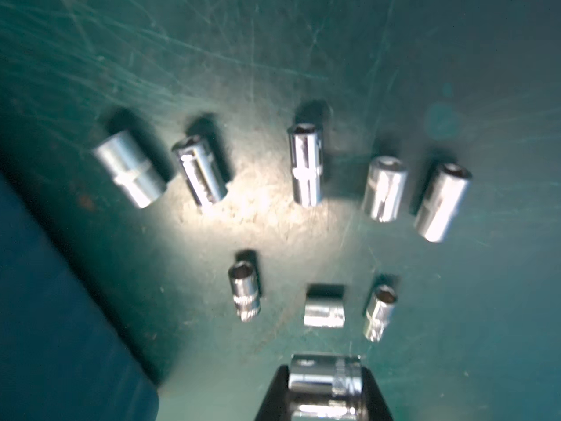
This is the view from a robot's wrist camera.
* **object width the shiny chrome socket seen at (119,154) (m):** 0.013
